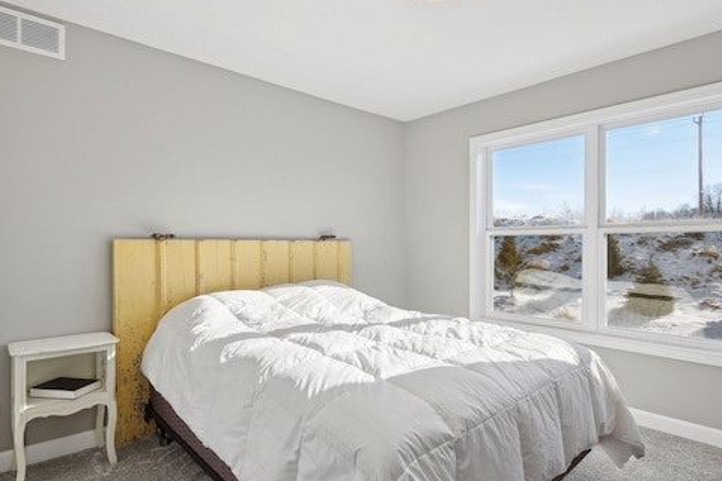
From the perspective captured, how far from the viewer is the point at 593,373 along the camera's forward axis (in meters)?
2.02

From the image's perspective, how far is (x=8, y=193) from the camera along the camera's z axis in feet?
7.79

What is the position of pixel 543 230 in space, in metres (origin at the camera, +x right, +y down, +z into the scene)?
(1.46, -0.07, 3.58)

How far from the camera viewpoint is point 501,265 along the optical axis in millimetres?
3898

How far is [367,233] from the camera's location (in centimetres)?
420

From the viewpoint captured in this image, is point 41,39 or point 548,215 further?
point 548,215

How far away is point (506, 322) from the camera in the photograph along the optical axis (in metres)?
3.78

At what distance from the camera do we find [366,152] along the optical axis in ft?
13.8

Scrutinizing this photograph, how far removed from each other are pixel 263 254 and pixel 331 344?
4.85 ft

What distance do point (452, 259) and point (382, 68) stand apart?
1782 mm

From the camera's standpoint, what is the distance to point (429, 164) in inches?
170

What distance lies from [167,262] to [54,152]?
2.79 feet

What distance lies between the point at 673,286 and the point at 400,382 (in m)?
2.35

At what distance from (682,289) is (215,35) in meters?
3.34

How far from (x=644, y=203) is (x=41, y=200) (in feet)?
12.3

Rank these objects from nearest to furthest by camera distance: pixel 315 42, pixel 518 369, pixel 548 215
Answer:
1. pixel 518 369
2. pixel 315 42
3. pixel 548 215

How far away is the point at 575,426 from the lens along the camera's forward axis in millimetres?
1795

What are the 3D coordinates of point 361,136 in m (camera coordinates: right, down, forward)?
(0.01, -0.96, 4.16)

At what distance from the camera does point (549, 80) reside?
11.3 feet

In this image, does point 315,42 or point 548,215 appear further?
point 548,215

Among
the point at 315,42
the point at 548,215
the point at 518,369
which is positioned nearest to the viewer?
the point at 518,369

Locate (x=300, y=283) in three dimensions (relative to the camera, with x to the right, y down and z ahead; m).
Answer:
(-0.46, 0.33, 3.40)

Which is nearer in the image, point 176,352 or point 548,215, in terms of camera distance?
point 176,352
